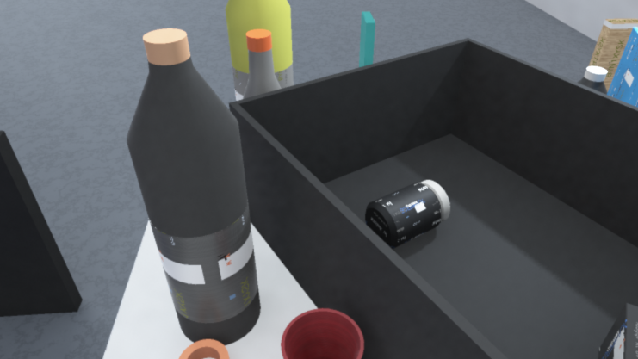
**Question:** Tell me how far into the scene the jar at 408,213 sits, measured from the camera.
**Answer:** Approximately 566 mm.

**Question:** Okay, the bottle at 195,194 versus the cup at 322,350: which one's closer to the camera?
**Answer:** The bottle.

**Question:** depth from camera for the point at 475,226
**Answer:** Approximately 628 mm.

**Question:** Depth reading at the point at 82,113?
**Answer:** Approximately 2570 mm.

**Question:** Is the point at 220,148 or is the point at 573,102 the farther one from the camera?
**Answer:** The point at 573,102.

